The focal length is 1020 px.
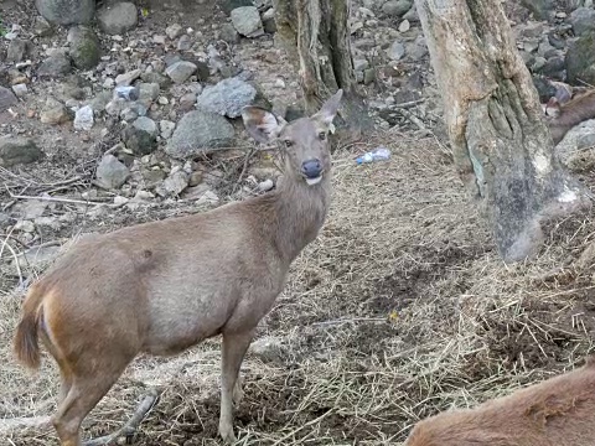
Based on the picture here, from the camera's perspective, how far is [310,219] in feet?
19.1

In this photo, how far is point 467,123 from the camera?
6550 millimetres

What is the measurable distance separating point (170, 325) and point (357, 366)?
52.4 inches

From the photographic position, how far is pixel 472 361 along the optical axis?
18.6 ft

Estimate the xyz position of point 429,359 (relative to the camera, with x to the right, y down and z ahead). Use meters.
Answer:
(0.74, 0.77, 5.78)

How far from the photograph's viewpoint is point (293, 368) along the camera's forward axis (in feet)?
19.8

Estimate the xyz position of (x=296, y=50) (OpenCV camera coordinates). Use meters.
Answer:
(-0.01, -1.68, 9.94)

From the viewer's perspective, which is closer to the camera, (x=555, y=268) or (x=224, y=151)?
(x=555, y=268)

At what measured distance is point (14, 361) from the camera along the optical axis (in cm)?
648

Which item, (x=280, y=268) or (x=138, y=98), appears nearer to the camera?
(x=280, y=268)

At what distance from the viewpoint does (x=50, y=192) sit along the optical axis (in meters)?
9.46

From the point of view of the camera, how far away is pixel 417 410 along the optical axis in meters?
5.40

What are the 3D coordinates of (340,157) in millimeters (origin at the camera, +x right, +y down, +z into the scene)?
(398, -605, 9517)

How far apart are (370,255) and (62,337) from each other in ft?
10.1

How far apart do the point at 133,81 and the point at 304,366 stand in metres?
6.07

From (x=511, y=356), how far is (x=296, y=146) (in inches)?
67.3

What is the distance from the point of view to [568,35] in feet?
40.0

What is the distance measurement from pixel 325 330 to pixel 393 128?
166 inches

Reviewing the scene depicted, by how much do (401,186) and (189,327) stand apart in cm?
384

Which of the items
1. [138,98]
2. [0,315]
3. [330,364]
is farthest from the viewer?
[138,98]

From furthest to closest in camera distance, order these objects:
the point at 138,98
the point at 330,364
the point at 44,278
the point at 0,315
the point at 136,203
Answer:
the point at 138,98 → the point at 136,203 → the point at 0,315 → the point at 330,364 → the point at 44,278

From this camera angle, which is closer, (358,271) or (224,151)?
(358,271)

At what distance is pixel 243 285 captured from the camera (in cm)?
534
